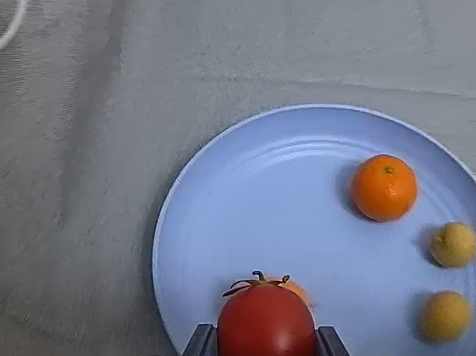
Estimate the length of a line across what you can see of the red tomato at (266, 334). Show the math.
Physical span: about 2.6 cm
Endpoints: (216, 334), (314, 334)
Apparent span = 314 - 216 = 98 px
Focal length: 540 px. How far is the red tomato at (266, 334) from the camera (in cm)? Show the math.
Depth = focal length * physical span / apparent span = 540 * 2.6 / 98 = 14.3 cm
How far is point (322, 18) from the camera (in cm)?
39.6
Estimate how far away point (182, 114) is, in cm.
33.6
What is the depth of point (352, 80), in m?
0.370
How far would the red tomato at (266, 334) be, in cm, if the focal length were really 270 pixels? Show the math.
Depth = focal length * physical span / apparent span = 270 * 2.6 / 98 = 7.2 cm
